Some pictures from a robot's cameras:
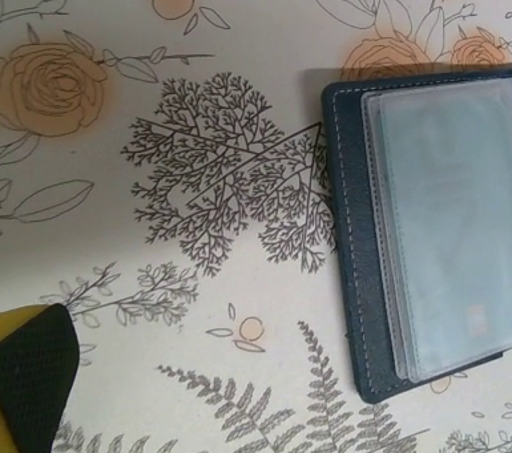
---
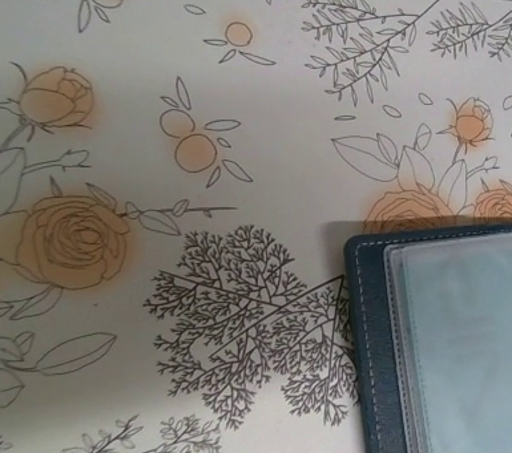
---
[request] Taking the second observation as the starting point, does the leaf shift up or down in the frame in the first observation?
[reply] Up
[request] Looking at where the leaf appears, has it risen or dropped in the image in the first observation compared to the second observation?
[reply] Risen
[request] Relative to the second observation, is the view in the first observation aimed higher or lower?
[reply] Lower
